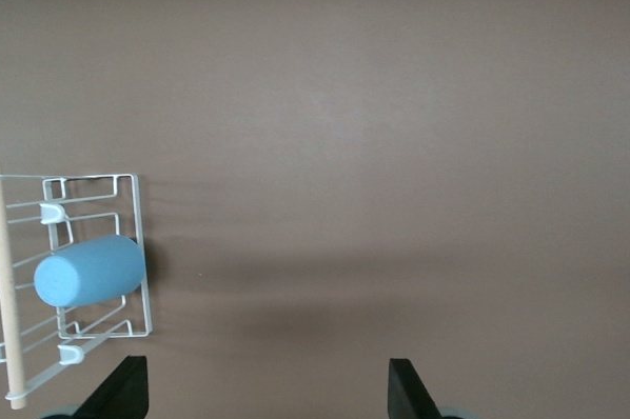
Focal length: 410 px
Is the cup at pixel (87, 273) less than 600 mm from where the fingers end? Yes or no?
Yes
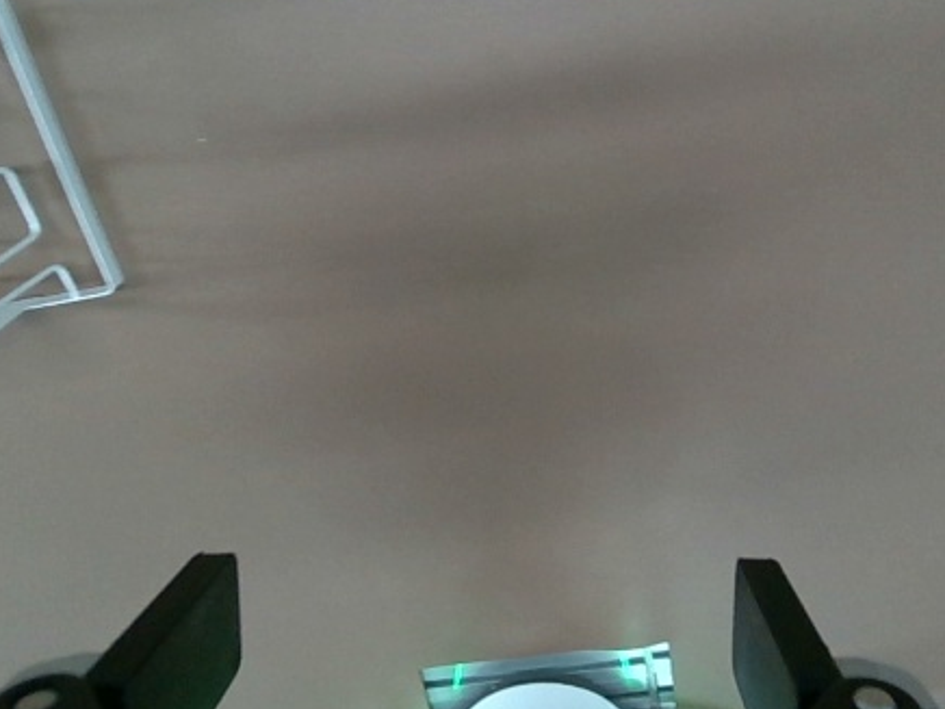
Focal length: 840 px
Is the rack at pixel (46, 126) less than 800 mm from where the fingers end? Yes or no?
Yes
